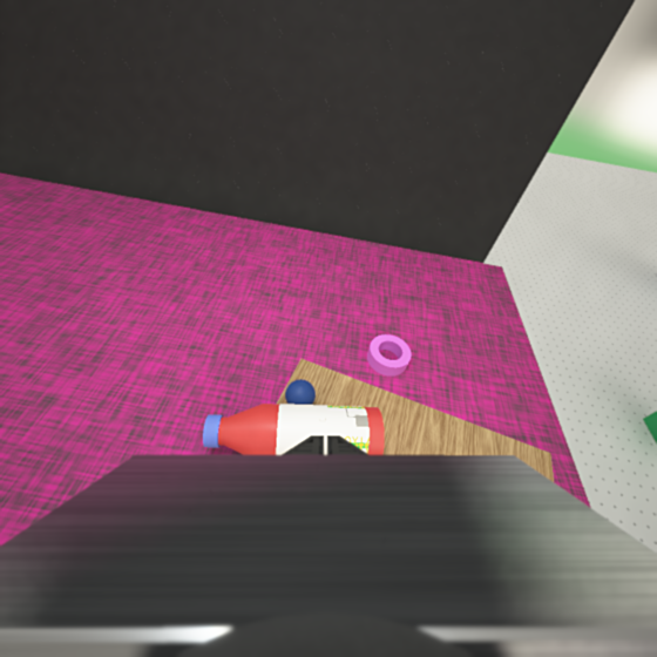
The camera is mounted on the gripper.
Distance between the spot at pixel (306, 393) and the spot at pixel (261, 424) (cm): 6.8
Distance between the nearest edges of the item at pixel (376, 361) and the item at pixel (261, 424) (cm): 7.1
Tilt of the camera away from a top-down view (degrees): 43
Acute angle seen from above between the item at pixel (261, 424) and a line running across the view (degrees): 2
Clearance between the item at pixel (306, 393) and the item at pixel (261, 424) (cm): 0.6
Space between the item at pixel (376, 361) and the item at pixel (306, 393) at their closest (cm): 9.0
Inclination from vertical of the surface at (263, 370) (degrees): 90
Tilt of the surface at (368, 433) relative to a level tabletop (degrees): 23
